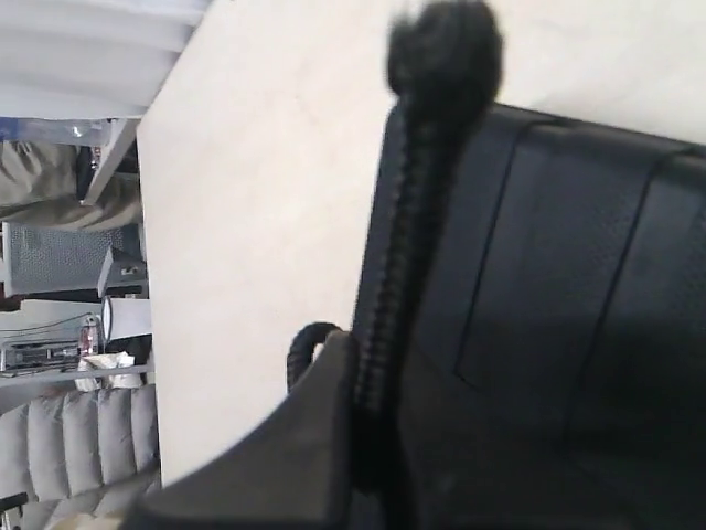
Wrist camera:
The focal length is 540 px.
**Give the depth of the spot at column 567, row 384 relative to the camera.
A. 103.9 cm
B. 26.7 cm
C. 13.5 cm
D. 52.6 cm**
C.

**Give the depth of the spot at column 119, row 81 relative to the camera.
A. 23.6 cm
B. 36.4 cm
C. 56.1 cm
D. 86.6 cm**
C.

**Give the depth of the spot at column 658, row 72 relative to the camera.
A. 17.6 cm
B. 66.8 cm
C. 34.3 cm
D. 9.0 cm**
A.

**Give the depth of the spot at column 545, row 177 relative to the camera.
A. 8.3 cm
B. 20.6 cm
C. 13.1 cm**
C.

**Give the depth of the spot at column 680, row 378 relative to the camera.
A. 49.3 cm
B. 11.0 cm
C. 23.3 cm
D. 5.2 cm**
B.

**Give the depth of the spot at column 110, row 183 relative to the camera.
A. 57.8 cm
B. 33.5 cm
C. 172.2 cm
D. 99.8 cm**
D.

